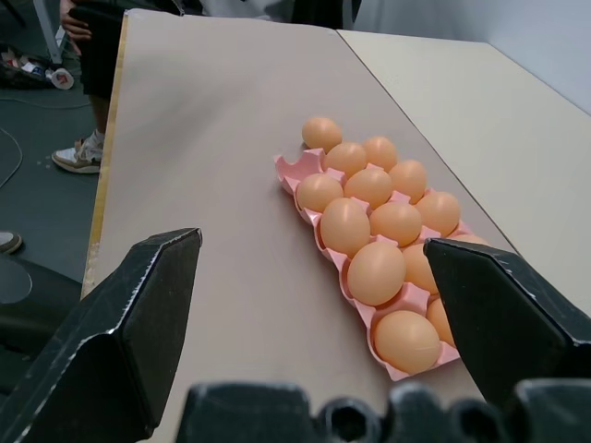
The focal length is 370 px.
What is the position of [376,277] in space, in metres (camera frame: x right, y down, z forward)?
(0.058, 0.039, 0.246)

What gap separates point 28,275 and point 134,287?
17.39 inches

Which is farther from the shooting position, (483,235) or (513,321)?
(483,235)

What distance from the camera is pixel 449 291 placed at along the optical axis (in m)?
0.090

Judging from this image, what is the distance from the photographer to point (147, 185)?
338 millimetres

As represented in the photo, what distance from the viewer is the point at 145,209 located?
1.041ft

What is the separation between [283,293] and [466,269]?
0.206 metres

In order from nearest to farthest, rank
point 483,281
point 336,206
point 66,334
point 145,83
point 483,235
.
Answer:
point 66,334 < point 483,281 < point 336,206 < point 483,235 < point 145,83

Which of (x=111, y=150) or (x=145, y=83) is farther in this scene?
(x=145, y=83)

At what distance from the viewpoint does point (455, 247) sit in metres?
0.088

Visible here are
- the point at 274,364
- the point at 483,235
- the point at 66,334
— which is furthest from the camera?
the point at 483,235

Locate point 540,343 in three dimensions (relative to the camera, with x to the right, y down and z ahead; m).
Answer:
(0.042, 0.021, 0.061)

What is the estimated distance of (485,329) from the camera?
0.245ft

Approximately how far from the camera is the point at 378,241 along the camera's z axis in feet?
0.883

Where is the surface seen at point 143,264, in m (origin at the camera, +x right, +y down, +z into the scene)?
(-0.028, 0.009, 0.070)

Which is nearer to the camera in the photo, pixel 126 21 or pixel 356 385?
pixel 356 385

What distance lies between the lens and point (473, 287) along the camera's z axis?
0.261 feet

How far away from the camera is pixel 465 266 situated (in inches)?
3.27

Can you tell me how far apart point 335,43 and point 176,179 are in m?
0.480

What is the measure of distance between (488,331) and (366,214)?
8.97 inches

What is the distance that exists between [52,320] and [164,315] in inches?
16.99

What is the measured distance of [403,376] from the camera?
22.3cm

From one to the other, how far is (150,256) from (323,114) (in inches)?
17.23
